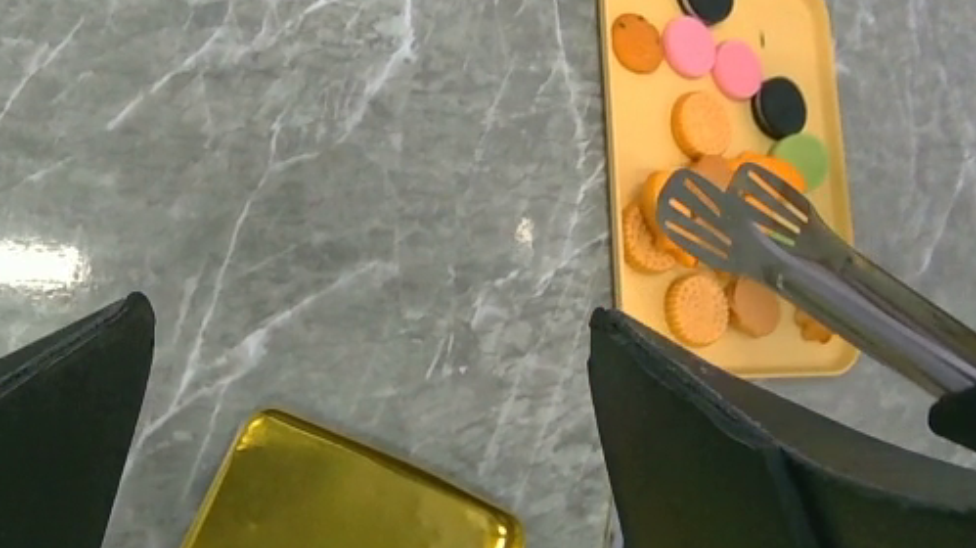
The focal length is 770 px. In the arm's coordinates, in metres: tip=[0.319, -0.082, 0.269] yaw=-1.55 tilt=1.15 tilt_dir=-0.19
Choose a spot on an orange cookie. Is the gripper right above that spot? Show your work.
Orange cookie: pixel (632, 38)
Going straight down, the gripper lands at: (168, 368)
Gap right in the picture ≈ 0.285 m
Gap up in the picture ≈ 0.227 m
Picture right, in the arm's axes = (cos(yaw), sin(yaw)) = (cos(-1.55), sin(-1.55)) = (0.021, -1.000)
Picture up, in the arm's axes = (-sin(yaw), cos(yaw)) = (1.000, 0.021)
Move = gap right * picture right + gap up * picture up = 0.285 * (0.021, -1.000) + 0.227 * (1.000, 0.021) = (0.233, -0.280) m
New position = tip + move = (0.319, -0.082) + (0.233, -0.280) = (0.552, -0.362) m
Distance to move = sqrt(0.233^2 + (-0.280)^2) = 0.364 m
Lined up (within 0.02 m)? 0.364 >= 0.02, so no
